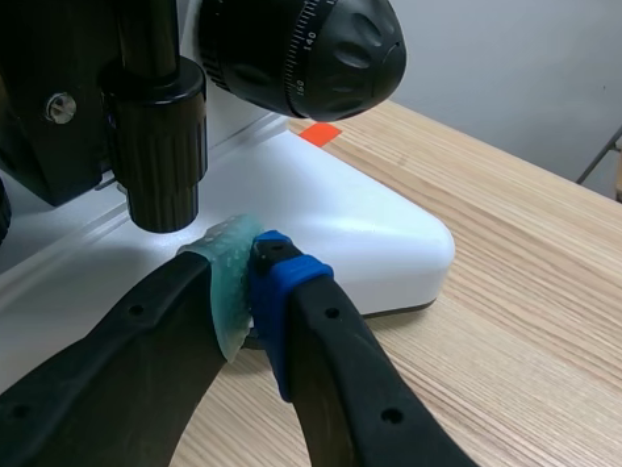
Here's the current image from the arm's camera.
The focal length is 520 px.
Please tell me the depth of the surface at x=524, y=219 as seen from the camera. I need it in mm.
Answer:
around 318 mm
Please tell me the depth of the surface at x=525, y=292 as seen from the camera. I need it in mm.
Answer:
around 273 mm
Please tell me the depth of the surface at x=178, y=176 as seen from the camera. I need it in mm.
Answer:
around 144 mm
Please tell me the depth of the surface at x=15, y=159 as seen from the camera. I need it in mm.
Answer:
around 172 mm
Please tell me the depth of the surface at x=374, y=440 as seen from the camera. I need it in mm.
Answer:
around 64 mm
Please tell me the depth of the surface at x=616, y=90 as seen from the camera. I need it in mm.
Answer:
around 1072 mm
